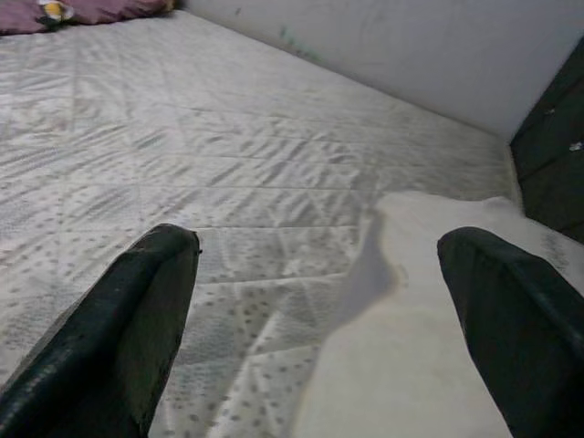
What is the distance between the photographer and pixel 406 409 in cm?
25.1

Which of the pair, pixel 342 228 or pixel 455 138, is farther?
pixel 455 138

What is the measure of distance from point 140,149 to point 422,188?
0.571m

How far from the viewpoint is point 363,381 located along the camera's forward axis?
279 mm

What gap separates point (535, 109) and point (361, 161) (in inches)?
24.65

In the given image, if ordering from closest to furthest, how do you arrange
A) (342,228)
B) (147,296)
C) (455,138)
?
1. (147,296)
2. (342,228)
3. (455,138)

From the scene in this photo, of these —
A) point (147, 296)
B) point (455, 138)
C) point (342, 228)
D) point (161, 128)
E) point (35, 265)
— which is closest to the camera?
point (147, 296)

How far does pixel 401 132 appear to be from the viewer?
1.009 metres

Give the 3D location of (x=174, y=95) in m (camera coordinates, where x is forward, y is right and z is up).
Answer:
(0.845, -0.265, 0.274)

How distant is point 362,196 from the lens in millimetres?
715

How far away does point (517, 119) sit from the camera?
1126 millimetres

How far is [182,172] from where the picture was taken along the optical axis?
0.629m

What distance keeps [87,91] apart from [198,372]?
65.2cm

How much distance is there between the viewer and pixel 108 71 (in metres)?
0.858

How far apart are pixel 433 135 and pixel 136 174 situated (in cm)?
80.9

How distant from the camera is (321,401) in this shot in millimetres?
283

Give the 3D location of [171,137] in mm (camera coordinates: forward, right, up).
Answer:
(704, -228, 149)

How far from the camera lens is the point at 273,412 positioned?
0.372 m

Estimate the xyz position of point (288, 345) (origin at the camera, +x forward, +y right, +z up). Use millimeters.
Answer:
(433, -3, -151)

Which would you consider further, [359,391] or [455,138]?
[455,138]

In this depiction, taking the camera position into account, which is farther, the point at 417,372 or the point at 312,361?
the point at 312,361

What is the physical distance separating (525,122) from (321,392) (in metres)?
1.117

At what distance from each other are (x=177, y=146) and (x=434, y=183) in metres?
0.552
